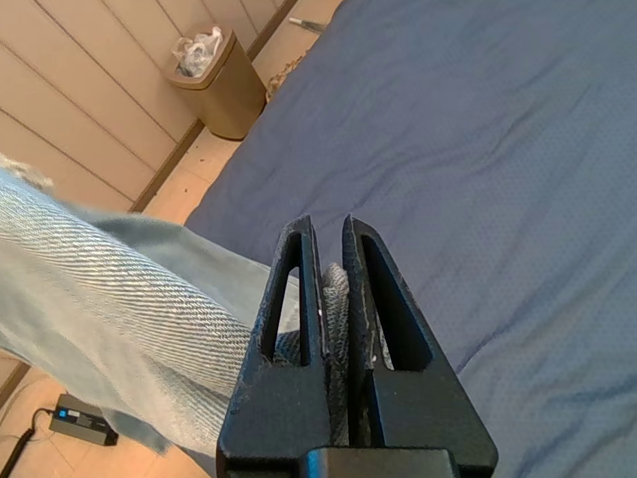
The photo places the brown waste bin @ (217, 89) at a depth of 1.350 metres.
The photo places the surface at (573, 233) at a depth of 0.510 metres.
The photo places the wall @ (22, 93) at a depth of 1.072 metres.
The photo places the dark power adapter @ (82, 420) at a depth of 1.275 metres.
The photo places the surface at (416, 268) at a depth of 0.551 metres.
The photo places the surface at (260, 241) at a depth of 0.629 metres.
The distance separating the wall @ (22, 93) and the surface at (573, 233) is roughly 1.259 metres.
